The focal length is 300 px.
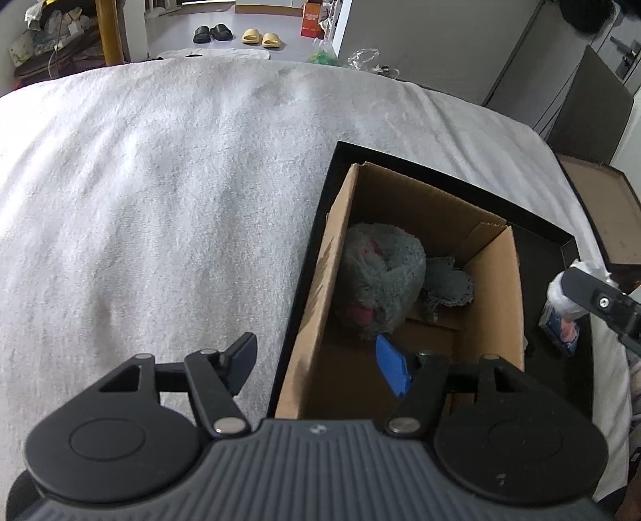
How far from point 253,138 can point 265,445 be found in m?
0.36

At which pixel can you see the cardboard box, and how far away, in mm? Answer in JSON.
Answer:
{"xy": [494, 289], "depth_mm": 206}

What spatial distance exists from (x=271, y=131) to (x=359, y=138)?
0.12m

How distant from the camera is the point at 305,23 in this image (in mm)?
1384

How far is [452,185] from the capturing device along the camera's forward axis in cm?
32.1

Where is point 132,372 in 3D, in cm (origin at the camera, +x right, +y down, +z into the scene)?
(-6.0, 3.5, 8.0)

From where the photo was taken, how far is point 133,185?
0.28 metres

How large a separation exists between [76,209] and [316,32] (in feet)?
5.93

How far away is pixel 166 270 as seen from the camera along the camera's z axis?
23.8cm

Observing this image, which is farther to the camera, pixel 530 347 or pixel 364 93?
pixel 364 93

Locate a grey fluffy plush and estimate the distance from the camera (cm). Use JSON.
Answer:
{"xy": [381, 273], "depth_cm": 19.0}

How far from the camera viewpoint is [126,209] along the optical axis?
0.27 metres

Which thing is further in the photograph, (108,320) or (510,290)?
(108,320)

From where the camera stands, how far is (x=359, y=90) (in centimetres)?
44.3

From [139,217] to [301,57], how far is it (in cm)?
145.8

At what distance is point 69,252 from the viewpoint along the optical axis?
229mm

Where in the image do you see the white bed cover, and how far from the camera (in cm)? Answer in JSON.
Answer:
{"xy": [160, 200], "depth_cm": 27.5}

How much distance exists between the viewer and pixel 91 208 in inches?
10.26

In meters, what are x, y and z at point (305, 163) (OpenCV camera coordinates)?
(-0.014, -0.117, 0.330)

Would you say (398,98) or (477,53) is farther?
(477,53)

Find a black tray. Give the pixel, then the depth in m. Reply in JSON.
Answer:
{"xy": [561, 245], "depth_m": 0.341}
